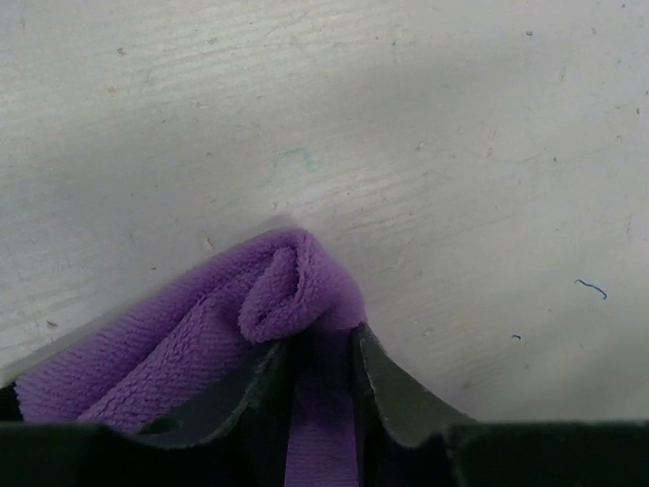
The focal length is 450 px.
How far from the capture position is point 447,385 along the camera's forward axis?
18.3cm

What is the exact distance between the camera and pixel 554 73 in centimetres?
16.2

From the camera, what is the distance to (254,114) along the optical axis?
0.441 ft

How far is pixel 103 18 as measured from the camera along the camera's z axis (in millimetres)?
118

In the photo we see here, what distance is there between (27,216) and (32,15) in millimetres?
50

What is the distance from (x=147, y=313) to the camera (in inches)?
5.22

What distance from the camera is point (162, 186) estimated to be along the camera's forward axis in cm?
13.2

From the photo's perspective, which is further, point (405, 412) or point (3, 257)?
point (3, 257)

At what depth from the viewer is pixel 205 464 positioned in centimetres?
5.4

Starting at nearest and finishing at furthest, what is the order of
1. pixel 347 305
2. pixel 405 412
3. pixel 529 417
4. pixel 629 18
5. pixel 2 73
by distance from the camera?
pixel 405 412 < pixel 2 73 < pixel 347 305 < pixel 629 18 < pixel 529 417

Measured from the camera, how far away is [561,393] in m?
0.207

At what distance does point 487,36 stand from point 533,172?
0.177 feet

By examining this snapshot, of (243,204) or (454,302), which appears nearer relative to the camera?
(243,204)

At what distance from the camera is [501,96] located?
15.8 centimetres

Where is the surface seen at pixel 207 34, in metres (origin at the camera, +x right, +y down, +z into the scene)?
(-0.032, -0.058, 0.126)

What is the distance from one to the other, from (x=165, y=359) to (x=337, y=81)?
0.321 ft

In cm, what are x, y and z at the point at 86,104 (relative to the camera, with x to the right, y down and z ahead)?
(-6.3, -3.7, 12.1)

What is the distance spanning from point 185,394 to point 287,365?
31 millimetres

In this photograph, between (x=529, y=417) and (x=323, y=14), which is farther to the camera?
(x=529, y=417)

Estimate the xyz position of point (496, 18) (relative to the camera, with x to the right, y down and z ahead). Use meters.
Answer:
(0.059, -0.077, 0.150)

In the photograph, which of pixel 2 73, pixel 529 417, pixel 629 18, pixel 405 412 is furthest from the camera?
pixel 529 417

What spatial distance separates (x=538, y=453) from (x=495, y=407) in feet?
0.608

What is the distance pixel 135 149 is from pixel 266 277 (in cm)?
5.1
